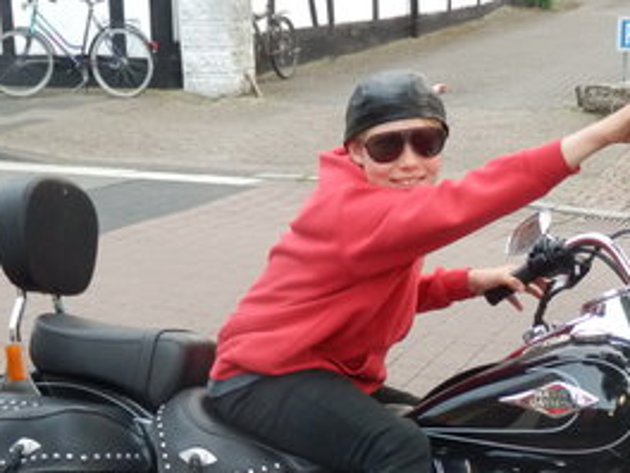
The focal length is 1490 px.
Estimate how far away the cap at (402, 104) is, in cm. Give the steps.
Edge pixels: (344, 114), (443, 101)
Physical span ≈ 16.7 cm
Apparent span = √((443 − 344)² + (114 − 101)²) = 100 px
Depth = focal length × physical span ÷ apparent span = 1490 × 16.7 ÷ 100 = 248.8 cm
